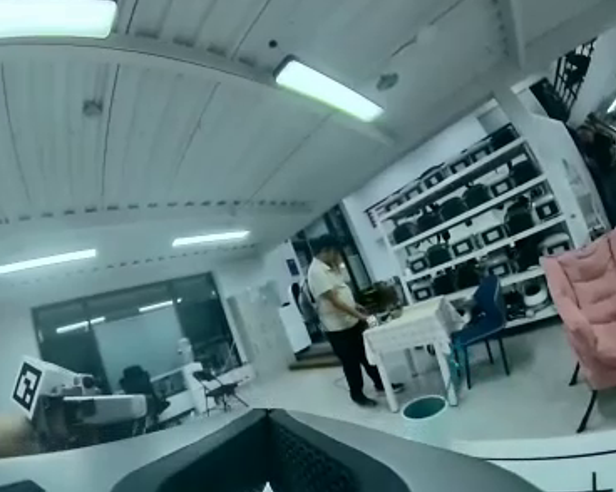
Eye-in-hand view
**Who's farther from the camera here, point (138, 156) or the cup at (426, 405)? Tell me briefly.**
Looks like point (138, 156).

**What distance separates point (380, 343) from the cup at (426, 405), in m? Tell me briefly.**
About 1.68 m.

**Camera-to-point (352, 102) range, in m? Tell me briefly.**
2.04 m from the camera.

